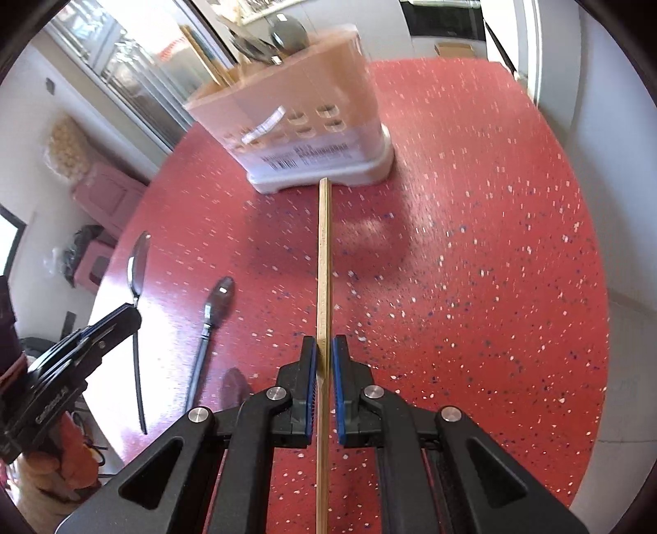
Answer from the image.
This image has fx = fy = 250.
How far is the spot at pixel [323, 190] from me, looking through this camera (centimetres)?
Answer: ~15.1 centimetres
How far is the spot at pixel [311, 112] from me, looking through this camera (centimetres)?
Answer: ~15.3 centimetres
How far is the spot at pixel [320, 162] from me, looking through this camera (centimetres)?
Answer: ~20.4 centimetres
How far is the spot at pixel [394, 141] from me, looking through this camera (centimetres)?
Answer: ~22.5 centimetres
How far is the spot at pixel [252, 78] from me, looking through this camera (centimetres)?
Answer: ~12.4 centimetres
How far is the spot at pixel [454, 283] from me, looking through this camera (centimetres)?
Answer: ~15.4 centimetres
